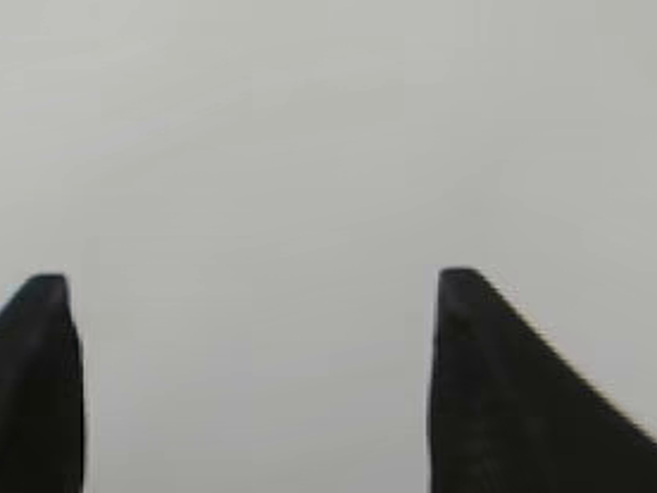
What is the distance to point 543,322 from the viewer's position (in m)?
0.38

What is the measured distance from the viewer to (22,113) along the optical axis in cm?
45.9

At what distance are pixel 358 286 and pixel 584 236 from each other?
2.98 inches

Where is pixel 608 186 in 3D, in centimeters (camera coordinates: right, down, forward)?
(9.4, -2.0, 40.0)

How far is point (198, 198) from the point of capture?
0.42 meters

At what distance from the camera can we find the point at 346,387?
0.38 meters

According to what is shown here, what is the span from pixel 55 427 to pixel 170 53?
0.37 m

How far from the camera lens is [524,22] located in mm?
442

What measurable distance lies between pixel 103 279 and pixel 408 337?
0.11 m

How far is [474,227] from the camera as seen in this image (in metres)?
0.40

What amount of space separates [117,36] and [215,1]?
0.142 ft

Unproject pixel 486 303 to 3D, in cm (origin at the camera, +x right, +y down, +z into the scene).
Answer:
(1.5, 0.5, 11.3)

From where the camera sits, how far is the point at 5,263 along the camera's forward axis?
16.66 inches

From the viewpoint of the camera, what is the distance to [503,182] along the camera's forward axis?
40.8 cm

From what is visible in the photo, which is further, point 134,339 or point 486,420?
point 134,339

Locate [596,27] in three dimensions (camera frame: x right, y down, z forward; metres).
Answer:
(0.100, -0.082, 0.436)

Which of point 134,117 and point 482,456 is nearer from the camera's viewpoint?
point 482,456

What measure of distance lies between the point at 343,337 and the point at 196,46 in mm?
146

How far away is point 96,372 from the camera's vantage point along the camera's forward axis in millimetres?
395

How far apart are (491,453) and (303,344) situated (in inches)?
11.49
